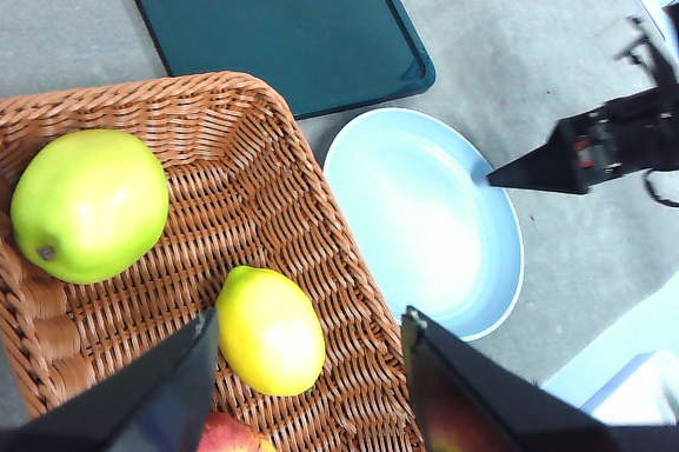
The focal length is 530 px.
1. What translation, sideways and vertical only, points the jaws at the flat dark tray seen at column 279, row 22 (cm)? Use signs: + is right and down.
[-2.8, -6.7]
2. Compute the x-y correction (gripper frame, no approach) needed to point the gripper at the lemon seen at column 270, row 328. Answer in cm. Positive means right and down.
[-2.2, 8.6]
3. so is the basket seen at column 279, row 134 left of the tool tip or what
Yes.
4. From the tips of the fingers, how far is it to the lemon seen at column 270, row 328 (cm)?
16.2
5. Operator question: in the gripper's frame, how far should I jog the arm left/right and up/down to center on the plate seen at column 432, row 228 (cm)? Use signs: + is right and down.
[10.6, 10.2]
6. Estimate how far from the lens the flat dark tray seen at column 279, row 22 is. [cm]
46.7
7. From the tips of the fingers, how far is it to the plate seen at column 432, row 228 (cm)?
35.2
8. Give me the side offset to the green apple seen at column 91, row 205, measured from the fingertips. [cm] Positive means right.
-10.4
